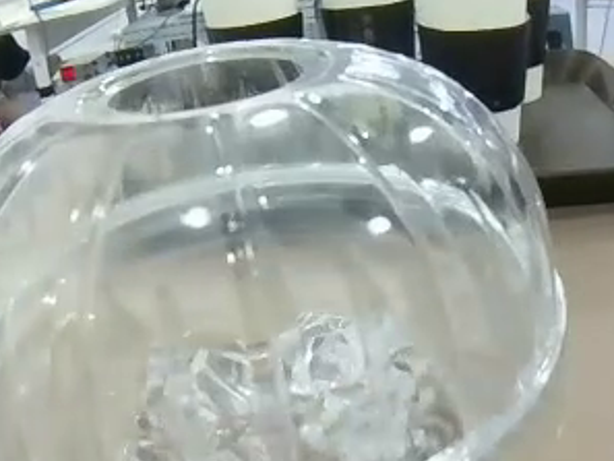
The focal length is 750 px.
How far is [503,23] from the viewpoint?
1.525 feet

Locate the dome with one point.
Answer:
(244, 329)

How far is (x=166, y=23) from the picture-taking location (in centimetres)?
217.5

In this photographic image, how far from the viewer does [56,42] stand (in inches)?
89.65

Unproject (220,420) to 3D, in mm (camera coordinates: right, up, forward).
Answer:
(-9, -19, 74)

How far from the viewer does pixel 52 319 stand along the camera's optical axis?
0.08m

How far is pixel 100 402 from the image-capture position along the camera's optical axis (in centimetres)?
7.5

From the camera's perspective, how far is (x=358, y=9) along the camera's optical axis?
56.5cm

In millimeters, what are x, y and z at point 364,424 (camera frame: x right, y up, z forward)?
(6, -20, 75)

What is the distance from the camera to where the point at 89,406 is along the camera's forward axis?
7.5 cm

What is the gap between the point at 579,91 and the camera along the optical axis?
2.043ft
